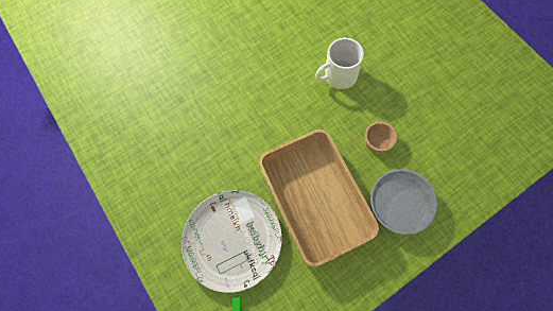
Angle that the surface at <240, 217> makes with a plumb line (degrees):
90
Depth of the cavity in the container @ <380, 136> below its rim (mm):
26
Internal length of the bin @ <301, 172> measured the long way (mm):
232
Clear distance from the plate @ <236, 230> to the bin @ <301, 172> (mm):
10
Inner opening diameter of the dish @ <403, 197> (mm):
123
